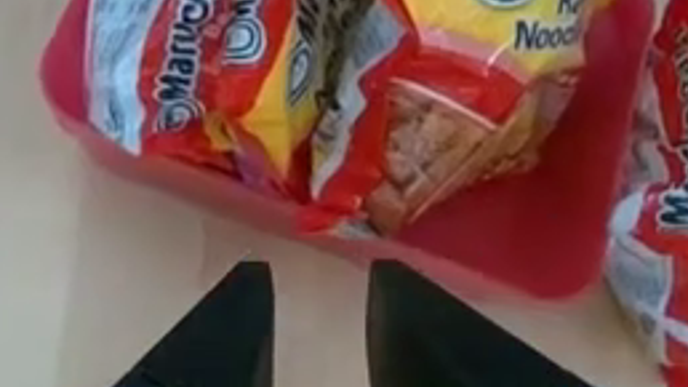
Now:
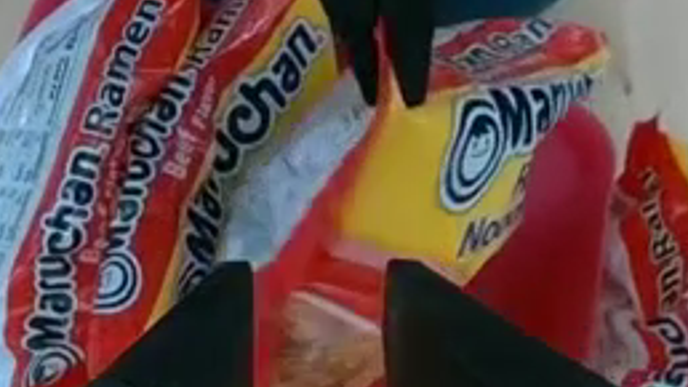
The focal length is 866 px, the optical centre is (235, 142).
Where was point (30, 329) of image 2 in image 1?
[160, 84]
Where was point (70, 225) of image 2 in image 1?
out of view
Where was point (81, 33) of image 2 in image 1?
out of view
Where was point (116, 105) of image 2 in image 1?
out of view
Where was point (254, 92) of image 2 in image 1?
out of view
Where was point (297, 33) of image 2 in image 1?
out of view
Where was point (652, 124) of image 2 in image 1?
out of view
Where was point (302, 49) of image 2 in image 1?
out of view
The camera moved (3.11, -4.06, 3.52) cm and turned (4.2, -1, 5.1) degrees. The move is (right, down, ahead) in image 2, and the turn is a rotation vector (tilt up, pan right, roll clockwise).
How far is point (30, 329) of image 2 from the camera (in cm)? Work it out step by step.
In image 1: (160, 84)
Lens distortion: small
Corrected for the turn = (160, 84) rotated by (-4.2, 1, -5.1) degrees = (173, 154)
Disparity in y = 154 − 329 = -175 px
Pixels from centre = 154 − 142 = 12 px
Depth = (focal length × move down − pixels from centre × move ahead) / disparity = (866 × (-4.06) − 12 × 3.52) / (-175) = (-3515.96 − 42.24) / (-175) = -3558.2 / (-175) = 20.3 cm
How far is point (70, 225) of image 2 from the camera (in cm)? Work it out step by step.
In image 1: out of view, so can't triangulate
Estimated depth ≈ 20.3 cm
